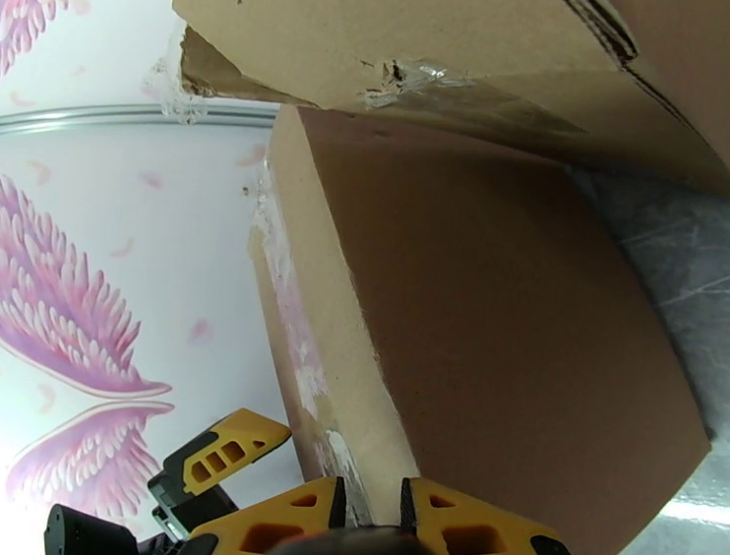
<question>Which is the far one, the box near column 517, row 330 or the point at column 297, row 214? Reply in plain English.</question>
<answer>The point at column 297, row 214 is further away.</answer>
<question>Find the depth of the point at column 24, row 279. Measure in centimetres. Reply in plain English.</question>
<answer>It's about 55.2 centimeters away.</answer>
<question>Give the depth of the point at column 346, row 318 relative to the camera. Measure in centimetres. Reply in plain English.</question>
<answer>It's roughly 12.7 centimeters from the lens.</answer>
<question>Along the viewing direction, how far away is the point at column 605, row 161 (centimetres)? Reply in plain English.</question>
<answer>The point at column 605, row 161 sits about 16.0 centimeters away.</answer>
